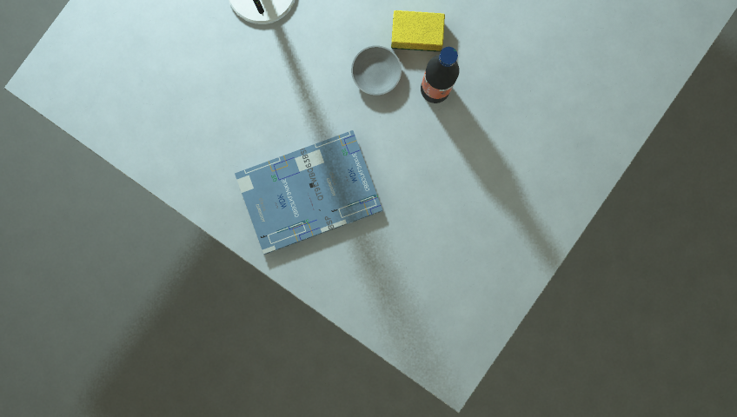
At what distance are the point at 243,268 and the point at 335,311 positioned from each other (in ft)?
2.60

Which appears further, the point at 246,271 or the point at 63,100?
the point at 246,271

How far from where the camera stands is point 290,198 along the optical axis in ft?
4.29

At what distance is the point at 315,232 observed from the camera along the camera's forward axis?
1.30m

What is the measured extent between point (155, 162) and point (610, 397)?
59.15 inches

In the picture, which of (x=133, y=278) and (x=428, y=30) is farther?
(x=133, y=278)

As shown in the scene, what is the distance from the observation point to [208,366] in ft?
6.63

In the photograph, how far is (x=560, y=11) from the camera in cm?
134.7

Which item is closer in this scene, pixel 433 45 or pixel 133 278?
pixel 433 45

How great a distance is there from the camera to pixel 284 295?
6.669 feet

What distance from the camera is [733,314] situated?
2.02m

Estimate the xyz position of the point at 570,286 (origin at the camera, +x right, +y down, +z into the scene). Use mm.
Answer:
(619, 238, 2032)

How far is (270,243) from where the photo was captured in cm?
130.1

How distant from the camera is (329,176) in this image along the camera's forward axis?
1.31m

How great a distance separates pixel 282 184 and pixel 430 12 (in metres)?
0.45

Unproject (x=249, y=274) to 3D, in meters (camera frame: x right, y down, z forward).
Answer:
(-0.364, 0.202, 2.037)

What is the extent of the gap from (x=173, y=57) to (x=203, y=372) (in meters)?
1.06
